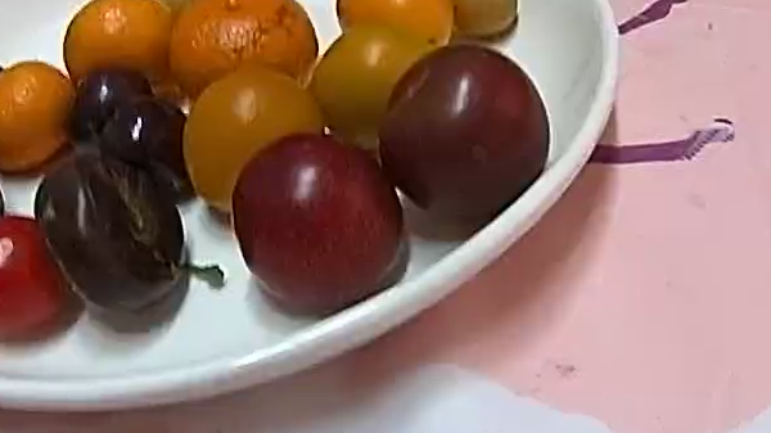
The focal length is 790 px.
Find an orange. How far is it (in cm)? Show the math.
Pixel: (226, 30)
Opposite edges: (170, 47), (313, 26)
Size in the image = sqrt((313 - 170)**2 + (47 - 26)**2) = 145 px
Real size ~ 4.3 cm
Distance from the camera = focal length * real size / size in the image = 790 * 4.3 / 145 = 23.4 cm
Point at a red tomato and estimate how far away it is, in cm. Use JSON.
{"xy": [5, 279], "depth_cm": 18.3}
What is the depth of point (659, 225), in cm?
18.3
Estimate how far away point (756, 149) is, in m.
0.190
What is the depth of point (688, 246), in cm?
17.6
